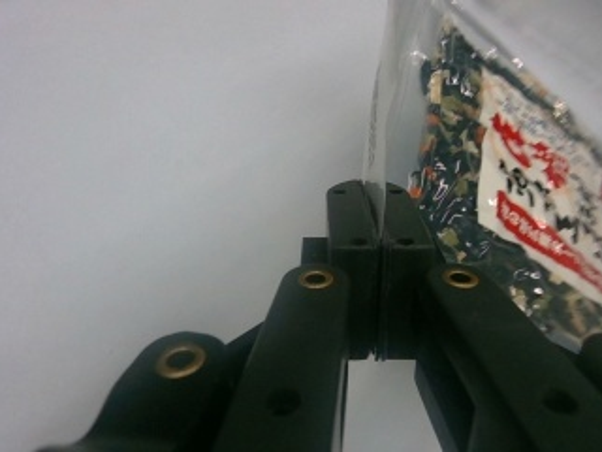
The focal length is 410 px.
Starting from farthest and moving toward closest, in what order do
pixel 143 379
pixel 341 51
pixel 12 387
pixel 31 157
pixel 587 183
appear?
pixel 341 51 → pixel 31 157 → pixel 587 183 → pixel 12 387 → pixel 143 379

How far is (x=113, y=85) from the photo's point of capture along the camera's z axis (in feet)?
0.75

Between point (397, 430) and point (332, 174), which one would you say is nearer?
point (397, 430)

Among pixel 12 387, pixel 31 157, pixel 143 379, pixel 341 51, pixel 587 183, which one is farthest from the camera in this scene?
pixel 341 51

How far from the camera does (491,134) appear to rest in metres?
0.16

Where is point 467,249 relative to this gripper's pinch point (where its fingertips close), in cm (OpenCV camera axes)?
(3.5, 1.1, 0.9)

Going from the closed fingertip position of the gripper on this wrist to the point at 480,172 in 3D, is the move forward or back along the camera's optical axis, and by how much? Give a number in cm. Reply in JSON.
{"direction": "forward", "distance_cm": 3.1}

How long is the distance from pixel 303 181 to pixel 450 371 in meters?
0.15

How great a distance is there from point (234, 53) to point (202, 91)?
4.3 centimetres

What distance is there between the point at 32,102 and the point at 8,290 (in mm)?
104

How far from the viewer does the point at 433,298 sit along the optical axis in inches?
2.77

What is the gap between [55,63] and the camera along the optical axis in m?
0.23

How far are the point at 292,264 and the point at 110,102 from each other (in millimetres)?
131

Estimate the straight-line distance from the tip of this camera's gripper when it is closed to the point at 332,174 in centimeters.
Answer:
11.2

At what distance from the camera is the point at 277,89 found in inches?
9.78

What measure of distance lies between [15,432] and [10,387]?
0.01 m

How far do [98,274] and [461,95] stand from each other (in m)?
0.16

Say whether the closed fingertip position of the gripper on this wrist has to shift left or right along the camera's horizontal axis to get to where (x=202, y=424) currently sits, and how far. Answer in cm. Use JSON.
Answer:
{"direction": "left", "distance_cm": 2.6}

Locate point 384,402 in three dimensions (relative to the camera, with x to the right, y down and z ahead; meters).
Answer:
(0.032, 0.067, 0.153)

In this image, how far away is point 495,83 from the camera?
17.8cm

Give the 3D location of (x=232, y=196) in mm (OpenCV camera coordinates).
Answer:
(-32, -14, 197)

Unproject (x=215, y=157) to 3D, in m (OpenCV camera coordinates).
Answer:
(-0.042, -0.035, 0.210)

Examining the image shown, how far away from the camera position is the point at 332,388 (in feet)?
0.17

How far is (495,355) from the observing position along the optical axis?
0.05m

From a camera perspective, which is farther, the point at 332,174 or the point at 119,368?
the point at 332,174

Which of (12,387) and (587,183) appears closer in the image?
(12,387)

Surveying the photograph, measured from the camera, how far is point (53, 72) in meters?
0.23
